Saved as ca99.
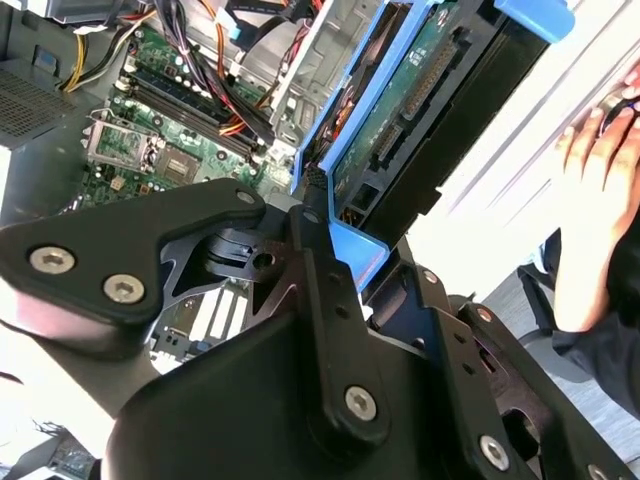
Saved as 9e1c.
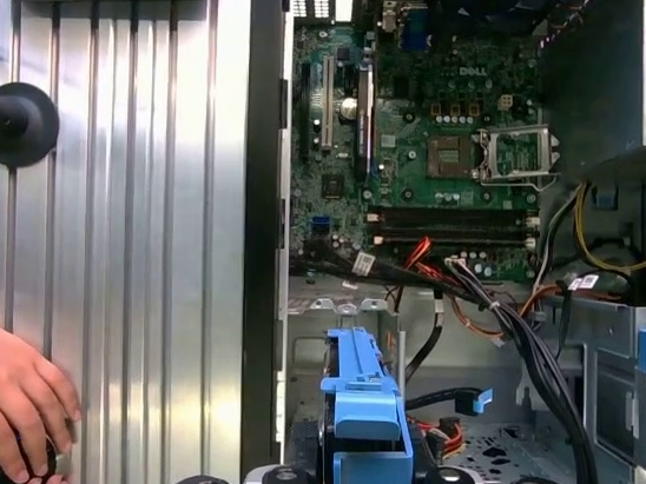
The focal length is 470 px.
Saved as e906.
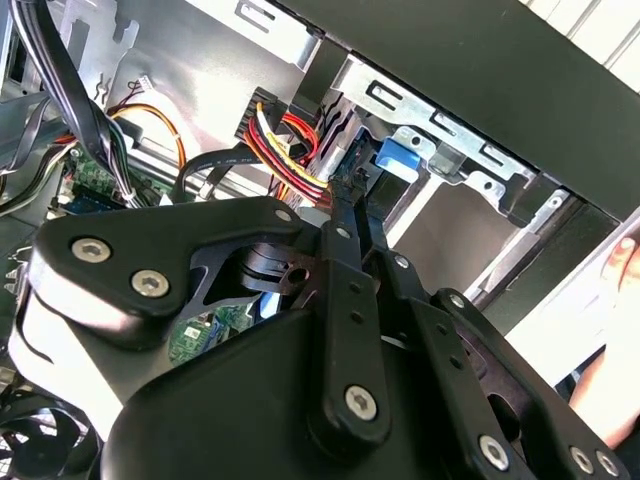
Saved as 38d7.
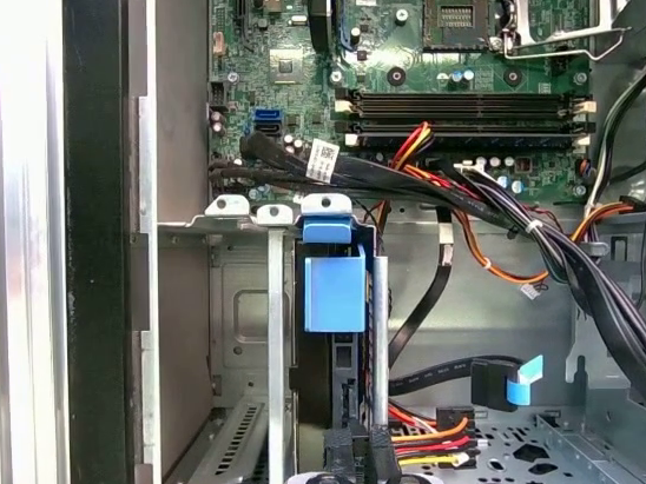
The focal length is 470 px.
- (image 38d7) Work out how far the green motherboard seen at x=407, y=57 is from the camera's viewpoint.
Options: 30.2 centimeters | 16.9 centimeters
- 30.2 centimeters
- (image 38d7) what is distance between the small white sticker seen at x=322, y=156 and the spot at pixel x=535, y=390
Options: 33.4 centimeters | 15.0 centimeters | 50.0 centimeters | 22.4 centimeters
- 22.4 centimeters
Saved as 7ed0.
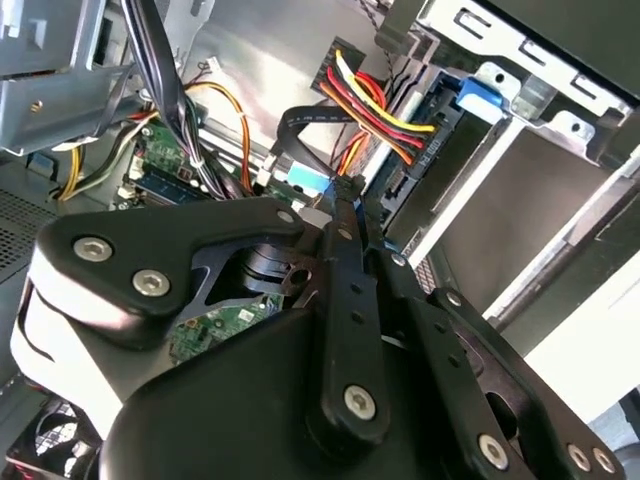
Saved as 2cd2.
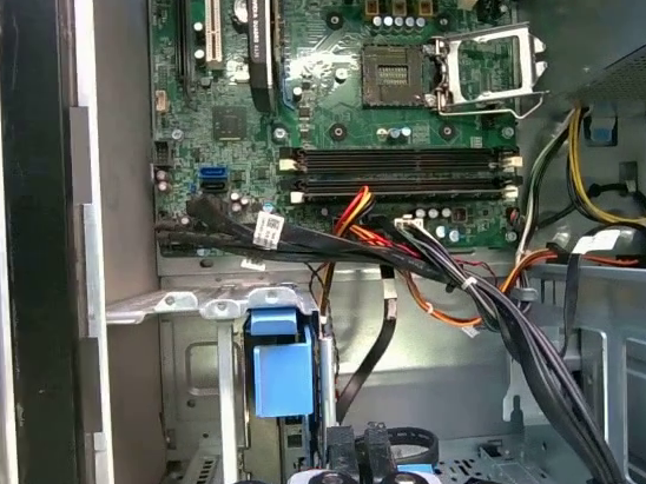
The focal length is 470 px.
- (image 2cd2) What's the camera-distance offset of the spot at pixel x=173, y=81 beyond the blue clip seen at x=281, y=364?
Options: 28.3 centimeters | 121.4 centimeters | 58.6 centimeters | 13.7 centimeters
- 13.7 centimeters
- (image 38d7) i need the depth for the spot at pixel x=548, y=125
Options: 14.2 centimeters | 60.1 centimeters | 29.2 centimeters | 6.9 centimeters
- 29.2 centimeters
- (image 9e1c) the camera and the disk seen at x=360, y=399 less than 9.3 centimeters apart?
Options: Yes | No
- No
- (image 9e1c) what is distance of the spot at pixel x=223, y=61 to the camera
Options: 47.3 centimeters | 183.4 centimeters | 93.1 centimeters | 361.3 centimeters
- 47.3 centimeters
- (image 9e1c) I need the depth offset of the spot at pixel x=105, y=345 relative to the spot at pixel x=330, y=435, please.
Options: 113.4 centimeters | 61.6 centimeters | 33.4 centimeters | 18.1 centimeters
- 33.4 centimeters
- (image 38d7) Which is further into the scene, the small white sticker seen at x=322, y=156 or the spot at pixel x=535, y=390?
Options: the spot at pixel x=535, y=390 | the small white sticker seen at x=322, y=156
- the spot at pixel x=535, y=390
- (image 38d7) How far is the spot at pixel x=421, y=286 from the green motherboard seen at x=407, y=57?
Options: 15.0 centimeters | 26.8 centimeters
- 15.0 centimeters
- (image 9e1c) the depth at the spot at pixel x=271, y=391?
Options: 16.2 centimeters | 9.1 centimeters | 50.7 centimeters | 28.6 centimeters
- 28.6 centimeters
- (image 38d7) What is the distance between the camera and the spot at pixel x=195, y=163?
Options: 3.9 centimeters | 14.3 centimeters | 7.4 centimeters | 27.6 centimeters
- 27.6 centimeters
